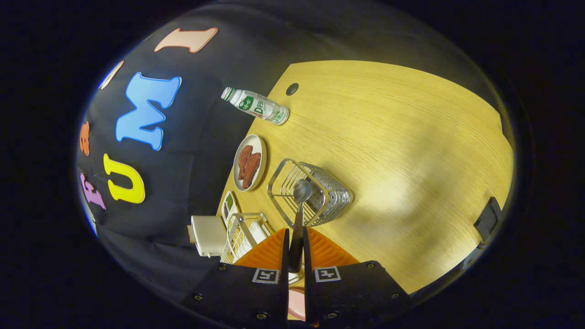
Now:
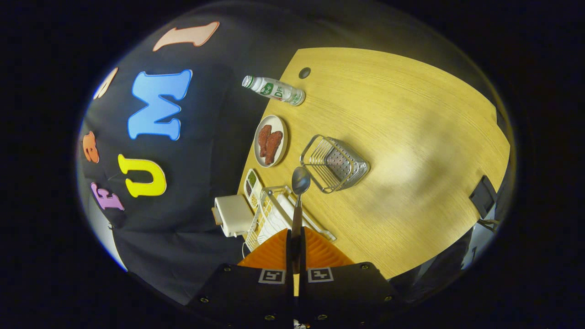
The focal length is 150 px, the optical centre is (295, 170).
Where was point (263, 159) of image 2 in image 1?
[241, 182]
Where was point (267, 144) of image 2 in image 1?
[246, 166]
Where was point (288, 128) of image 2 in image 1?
[267, 150]
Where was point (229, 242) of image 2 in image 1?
[203, 260]
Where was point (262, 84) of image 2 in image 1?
[241, 97]
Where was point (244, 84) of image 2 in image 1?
[222, 96]
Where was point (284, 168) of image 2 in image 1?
[260, 194]
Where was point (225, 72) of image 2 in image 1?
[214, 84]
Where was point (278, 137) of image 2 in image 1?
[257, 159]
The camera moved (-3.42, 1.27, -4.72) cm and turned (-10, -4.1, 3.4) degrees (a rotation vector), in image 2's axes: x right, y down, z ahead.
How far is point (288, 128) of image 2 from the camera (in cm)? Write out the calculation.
Same point in image 1: (267, 150)
Lens distortion: too large to triangulate
Depth ≈ 48.7 cm
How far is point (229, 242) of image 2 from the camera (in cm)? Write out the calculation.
Same point in image 1: (203, 260)
Lens distortion: too large to triangulate
Depth ≈ 94.0 cm
